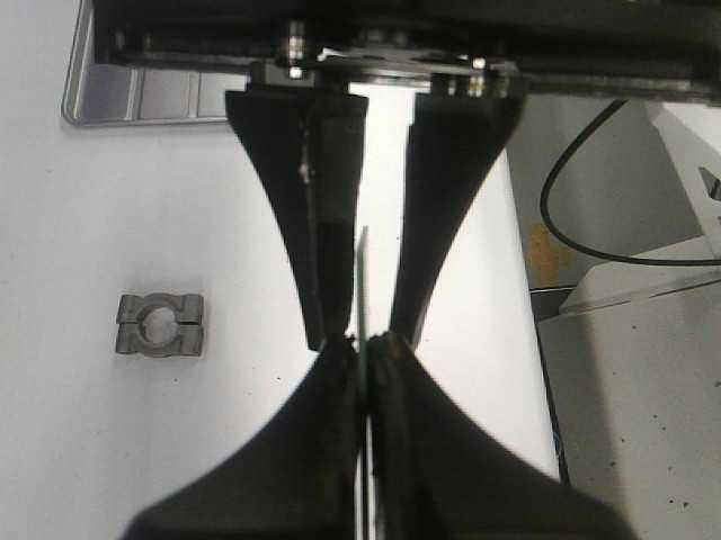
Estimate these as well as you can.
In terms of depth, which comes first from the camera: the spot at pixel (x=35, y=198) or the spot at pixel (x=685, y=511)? The spot at pixel (x=35, y=198).
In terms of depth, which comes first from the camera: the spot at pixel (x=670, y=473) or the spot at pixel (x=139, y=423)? The spot at pixel (x=139, y=423).
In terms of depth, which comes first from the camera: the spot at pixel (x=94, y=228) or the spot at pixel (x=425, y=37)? The spot at pixel (x=425, y=37).
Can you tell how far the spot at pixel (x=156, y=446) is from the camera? 33.8cm.
